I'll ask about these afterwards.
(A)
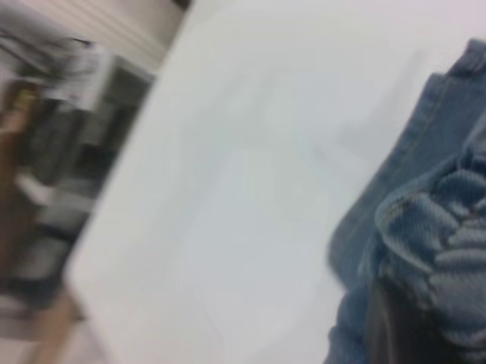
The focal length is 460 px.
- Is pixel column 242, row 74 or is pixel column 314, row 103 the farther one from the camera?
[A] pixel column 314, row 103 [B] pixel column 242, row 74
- B
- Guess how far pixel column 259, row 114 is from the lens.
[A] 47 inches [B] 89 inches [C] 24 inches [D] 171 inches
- C
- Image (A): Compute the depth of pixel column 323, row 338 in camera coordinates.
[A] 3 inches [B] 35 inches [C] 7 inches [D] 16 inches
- D
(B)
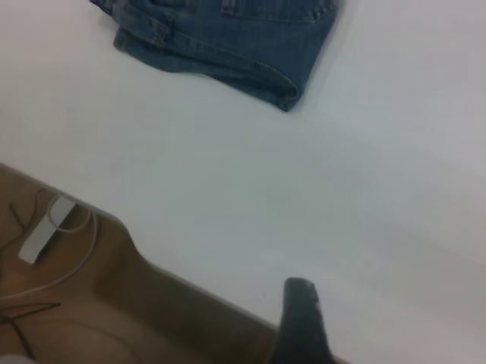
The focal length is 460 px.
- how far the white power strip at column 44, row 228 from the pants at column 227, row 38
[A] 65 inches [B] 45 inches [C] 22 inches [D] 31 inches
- B
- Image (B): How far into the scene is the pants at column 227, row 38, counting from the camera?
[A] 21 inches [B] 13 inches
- A
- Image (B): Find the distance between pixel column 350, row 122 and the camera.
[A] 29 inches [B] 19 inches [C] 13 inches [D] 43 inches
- B
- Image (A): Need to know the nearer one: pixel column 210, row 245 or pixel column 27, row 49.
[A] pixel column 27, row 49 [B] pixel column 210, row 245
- B
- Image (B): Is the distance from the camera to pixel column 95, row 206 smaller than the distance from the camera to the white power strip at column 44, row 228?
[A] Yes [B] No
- A
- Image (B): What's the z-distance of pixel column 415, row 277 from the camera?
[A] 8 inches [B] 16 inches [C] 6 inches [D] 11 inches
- B
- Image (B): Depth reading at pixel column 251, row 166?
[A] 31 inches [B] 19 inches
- B
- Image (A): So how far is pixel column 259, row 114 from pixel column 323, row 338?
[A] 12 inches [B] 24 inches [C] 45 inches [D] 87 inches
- A
